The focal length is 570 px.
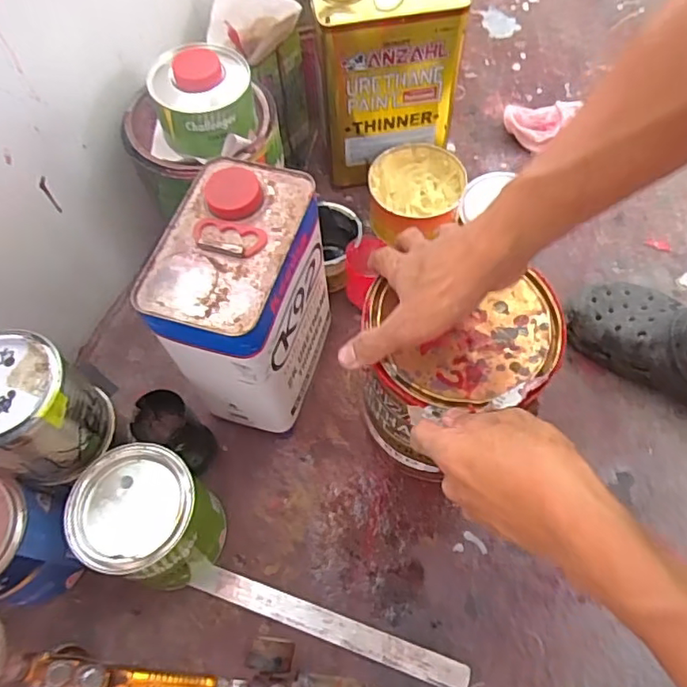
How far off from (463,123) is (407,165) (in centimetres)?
16.5

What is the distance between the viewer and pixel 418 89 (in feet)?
2.232

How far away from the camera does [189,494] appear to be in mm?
500

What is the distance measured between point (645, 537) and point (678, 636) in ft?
0.148

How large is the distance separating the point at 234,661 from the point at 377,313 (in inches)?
14.03

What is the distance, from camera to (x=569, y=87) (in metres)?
0.879

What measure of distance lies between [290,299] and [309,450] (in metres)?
0.208

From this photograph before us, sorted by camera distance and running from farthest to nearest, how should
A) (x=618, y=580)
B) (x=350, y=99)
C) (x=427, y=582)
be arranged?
(x=350, y=99) > (x=427, y=582) > (x=618, y=580)

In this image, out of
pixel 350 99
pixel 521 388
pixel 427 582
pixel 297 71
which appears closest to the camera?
pixel 521 388

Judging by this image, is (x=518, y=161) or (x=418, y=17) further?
(x=518, y=161)

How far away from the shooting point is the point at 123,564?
0.467 m

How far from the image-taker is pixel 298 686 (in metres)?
0.494

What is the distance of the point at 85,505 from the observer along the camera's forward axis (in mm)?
497

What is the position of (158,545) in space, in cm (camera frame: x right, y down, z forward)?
(-15.4, 16.9, 47.7)

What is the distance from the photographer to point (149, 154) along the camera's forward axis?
1.950 ft

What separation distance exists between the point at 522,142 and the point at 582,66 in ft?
0.701

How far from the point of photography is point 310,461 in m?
0.636

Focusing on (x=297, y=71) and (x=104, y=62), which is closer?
(x=104, y=62)

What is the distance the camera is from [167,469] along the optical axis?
514mm

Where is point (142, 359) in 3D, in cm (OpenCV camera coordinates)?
(-25.0, 2.0, 71.0)

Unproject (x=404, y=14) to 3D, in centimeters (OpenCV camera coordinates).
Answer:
(6.5, -34.6, 59.9)

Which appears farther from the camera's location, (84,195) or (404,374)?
(84,195)

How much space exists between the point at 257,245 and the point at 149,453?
0.216 m
